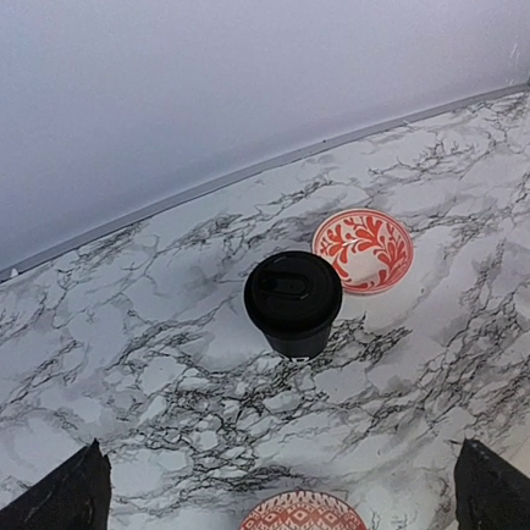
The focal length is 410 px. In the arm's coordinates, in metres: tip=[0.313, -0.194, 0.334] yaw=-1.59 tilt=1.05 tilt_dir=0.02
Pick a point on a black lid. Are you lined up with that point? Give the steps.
Black lid: at (292, 287)
Going straight down, the gripper lands at: (307, 503)
Gap right in the image: about -0.005 m
Gap up in the image: about 0.180 m
Image right, in the arm's axes = (cos(yaw), sin(yaw)) = (cos(-1.59), sin(-1.59)) = (-0.019, -1.000)
Image up, in the arm's axes = (-sin(yaw), cos(yaw)) = (1.000, -0.019)
Move = gap right * image right + gap up * image up = -0.005 * (-0.019, -1.000) + 0.180 * (1.000, -0.019) = (0.180, 0.002) m
Target = tip + move = (0.313, -0.194) + (0.180, 0.002) = (0.493, -0.192) m
Length of the move = sqrt(0.180^2 + 0.002^2) = 0.180 m
Lined up (within 0.02 m)? 0.180 >= 0.02, so no
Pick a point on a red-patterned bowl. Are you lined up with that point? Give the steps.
Red-patterned bowl: at (369, 247)
Going straight down, the gripper lands at: (307, 503)
Gap right in the image: about 0.087 m
Gap up in the image: about 0.292 m
Image right, in the arm's axes = (cos(yaw), sin(yaw)) = (cos(-1.59), sin(-1.59)) = (-0.019, -1.000)
Image up, in the arm's axes = (-sin(yaw), cos(yaw)) = (1.000, -0.019)
Move = gap right * image right + gap up * image up = 0.087 * (-0.019, -1.000) + 0.292 * (1.000, -0.019) = (0.290, -0.093) m
Target = tip + move = (0.313, -0.194) + (0.290, -0.093) = (0.603, -0.287) m
Length of the move = sqrt(0.290^2 + (-0.093)^2) = 0.305 m
Lined up (within 0.02 m)? 0.305 >= 0.02, so no
